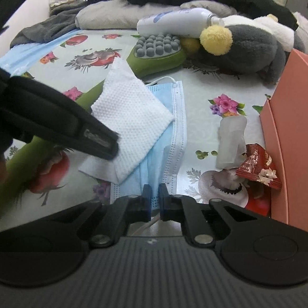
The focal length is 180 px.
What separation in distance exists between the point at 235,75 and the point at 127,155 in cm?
26.1

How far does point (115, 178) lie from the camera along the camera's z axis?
177mm

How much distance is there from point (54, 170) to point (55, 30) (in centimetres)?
56.0

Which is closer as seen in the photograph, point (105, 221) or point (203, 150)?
point (105, 221)

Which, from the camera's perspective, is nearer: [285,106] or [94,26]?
[285,106]

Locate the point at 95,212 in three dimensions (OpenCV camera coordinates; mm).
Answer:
(-28, 28, 78)

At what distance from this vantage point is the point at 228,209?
0.081 m

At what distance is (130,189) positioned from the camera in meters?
0.167

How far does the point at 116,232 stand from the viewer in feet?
0.206

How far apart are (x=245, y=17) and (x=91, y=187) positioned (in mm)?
551

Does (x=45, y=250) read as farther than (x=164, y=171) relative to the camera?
No

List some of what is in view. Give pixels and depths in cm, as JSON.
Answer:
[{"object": "orange box", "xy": [304, 132], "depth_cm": 12.0}, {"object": "small cloudy plastic packet", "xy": [232, 140], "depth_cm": 19.1}, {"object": "blue face mask", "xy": [166, 132], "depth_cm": 18.4}, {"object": "red wrapper", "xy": [258, 166], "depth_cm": 15.4}, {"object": "white bottle", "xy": [173, 20], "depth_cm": 25.3}, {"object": "grey plush toy", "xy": [252, 50], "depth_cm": 20.4}]

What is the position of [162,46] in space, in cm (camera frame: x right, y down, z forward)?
(1.5, -18.6, 26.5)

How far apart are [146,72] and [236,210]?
25.0cm

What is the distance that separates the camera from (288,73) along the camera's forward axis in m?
0.148

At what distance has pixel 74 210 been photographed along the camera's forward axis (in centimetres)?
7.7

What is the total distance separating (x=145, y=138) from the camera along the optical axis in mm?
184

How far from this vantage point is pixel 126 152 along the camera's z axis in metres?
0.185
